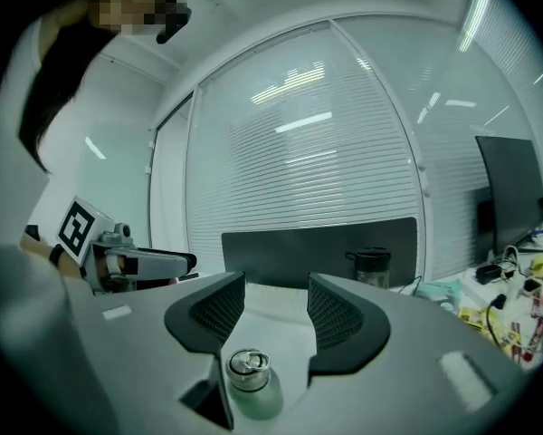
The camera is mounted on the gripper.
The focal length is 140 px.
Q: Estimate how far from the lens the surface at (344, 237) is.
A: approx. 16.3 inches
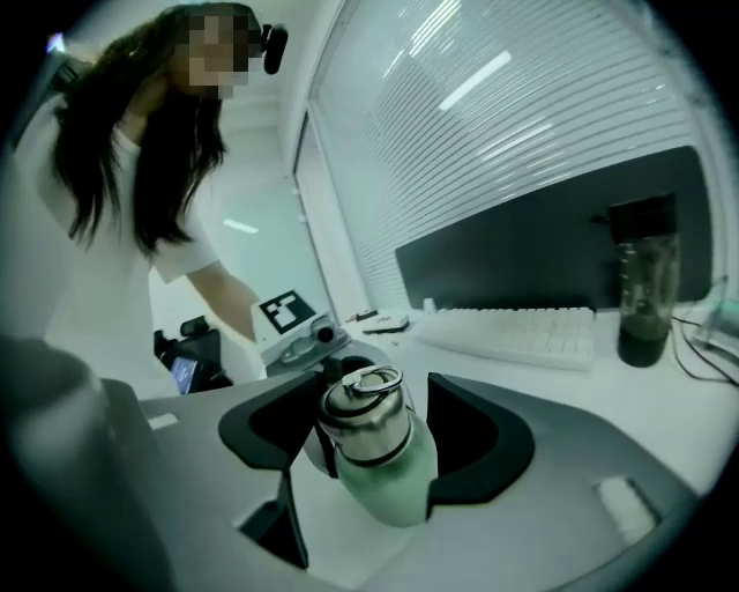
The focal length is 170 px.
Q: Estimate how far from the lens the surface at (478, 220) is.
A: approx. 13.4 inches
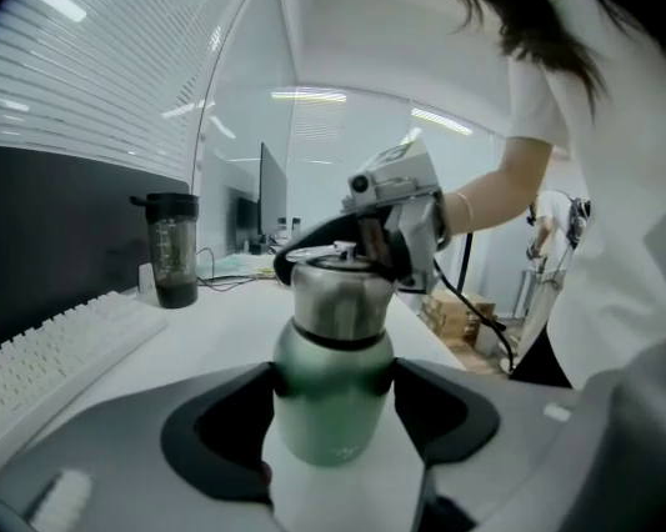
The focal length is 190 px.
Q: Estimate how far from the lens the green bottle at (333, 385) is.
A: approx. 3.4 inches
